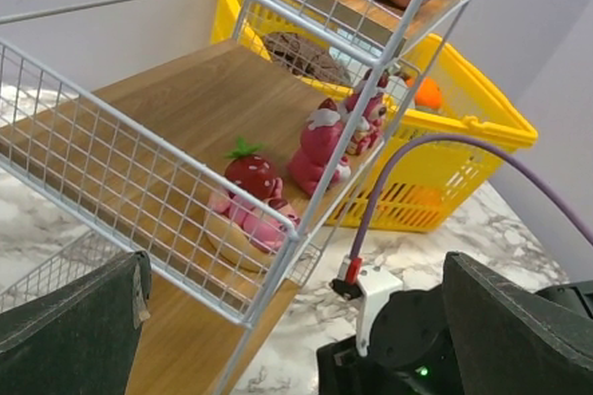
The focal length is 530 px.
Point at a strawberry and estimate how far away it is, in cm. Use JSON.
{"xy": [249, 170], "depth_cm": 30.3}
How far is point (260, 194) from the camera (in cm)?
30.7
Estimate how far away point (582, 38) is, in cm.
105.8
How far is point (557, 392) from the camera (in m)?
0.080
